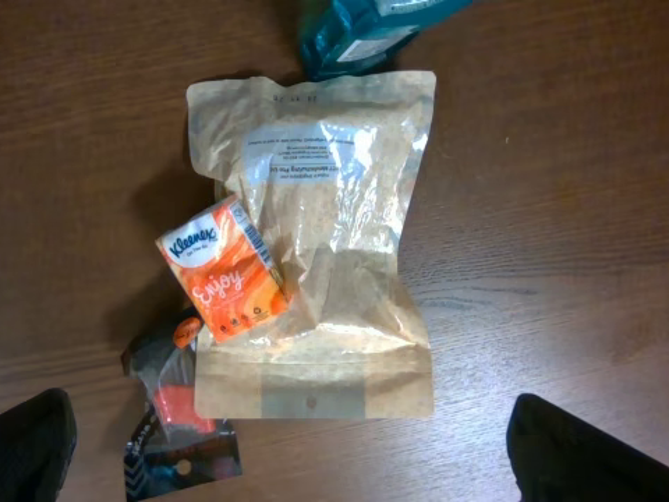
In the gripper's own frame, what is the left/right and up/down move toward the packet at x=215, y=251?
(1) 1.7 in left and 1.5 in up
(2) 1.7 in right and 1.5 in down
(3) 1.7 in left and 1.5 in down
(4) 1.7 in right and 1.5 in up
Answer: 3
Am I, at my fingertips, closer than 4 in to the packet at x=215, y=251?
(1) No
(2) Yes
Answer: 1
